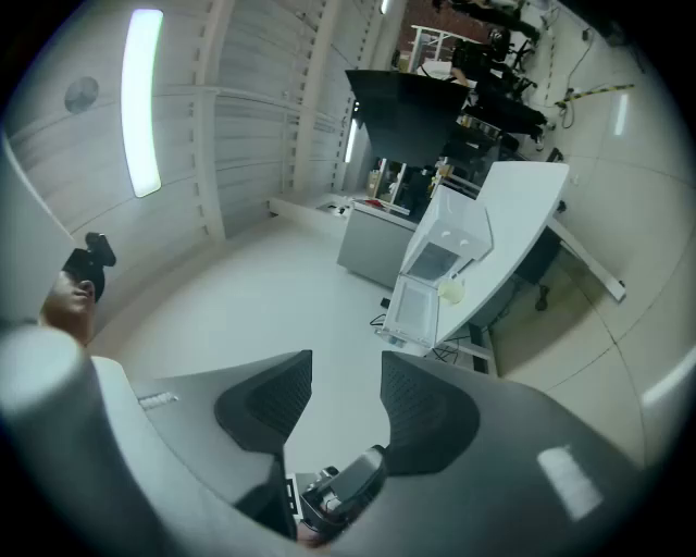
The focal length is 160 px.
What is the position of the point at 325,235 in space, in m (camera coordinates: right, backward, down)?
(-0.270, -2.047, -0.505)

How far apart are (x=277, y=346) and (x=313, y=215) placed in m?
1.638

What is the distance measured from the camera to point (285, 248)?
170.7 centimetres

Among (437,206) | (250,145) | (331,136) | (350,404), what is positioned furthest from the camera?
(331,136)

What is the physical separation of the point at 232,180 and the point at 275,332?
1.784 meters

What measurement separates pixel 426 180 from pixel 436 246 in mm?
2621

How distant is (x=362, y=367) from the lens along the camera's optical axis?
953 mm

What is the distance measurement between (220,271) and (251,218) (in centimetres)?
110.3

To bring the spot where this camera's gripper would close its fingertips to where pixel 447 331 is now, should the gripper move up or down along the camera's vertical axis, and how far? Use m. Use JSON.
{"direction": "down", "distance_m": 0.182}

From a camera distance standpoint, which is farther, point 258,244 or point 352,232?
point 258,244

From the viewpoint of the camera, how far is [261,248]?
163.7 cm

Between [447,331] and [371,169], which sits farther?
[371,169]

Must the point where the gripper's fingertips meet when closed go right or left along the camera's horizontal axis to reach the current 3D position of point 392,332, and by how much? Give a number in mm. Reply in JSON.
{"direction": "right", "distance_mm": 201}

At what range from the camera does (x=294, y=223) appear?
2163 millimetres

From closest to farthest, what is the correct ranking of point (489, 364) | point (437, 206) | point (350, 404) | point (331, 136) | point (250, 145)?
1. point (437, 206)
2. point (350, 404)
3. point (489, 364)
4. point (250, 145)
5. point (331, 136)

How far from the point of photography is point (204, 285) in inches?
45.27

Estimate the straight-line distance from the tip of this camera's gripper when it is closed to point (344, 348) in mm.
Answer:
1016

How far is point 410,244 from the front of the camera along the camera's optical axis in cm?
101.6

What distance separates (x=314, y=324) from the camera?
3.681 feet

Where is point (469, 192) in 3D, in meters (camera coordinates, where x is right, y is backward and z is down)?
(1.983, -2.152, -1.353)

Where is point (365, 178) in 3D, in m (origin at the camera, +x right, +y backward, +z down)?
(0.509, -4.068, -2.600)

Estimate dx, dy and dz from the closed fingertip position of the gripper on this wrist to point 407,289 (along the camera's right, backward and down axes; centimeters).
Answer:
(32.9, -74.4, 2.5)

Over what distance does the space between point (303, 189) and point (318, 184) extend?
2.515 feet

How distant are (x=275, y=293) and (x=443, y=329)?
117.0cm

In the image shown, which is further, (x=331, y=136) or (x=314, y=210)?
(x=331, y=136)

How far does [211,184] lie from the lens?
1.166 m

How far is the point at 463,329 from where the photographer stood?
1.205m
